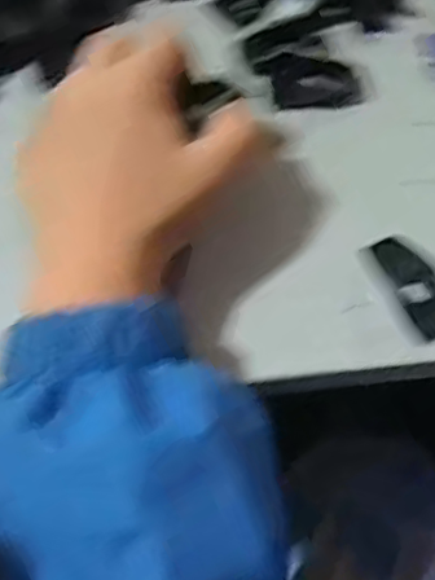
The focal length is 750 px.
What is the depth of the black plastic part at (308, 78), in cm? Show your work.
Endpoints: (258, 73), (353, 70)
True span ≈ 4.0 cm
Apparent span = √((353 − 258)² + (73 − 70)²) = 95 px
Depth = focal length × true span ÷ apparent span = 750 × 4.0 ÷ 95 = 31.6 cm
